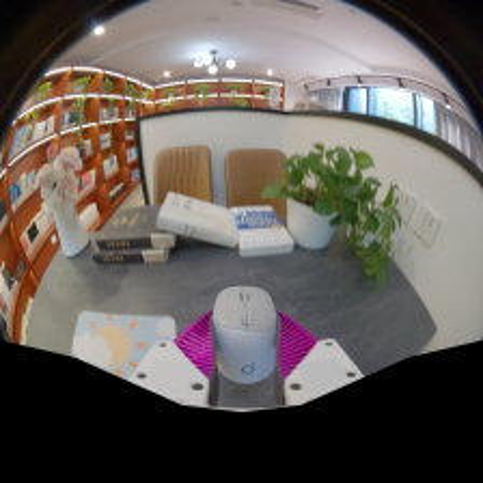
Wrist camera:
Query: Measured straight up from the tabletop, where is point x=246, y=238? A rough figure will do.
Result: 3 centimeters
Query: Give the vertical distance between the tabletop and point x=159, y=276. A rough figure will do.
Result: 0 centimeters
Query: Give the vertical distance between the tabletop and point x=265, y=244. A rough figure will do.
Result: 3 centimeters
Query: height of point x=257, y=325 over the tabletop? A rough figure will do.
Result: 20 centimeters
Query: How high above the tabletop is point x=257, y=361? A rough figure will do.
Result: 17 centimeters
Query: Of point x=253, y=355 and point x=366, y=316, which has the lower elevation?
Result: Point x=366, y=316
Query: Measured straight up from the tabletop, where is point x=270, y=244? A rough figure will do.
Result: 3 centimeters
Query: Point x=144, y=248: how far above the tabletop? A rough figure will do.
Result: 3 centimeters
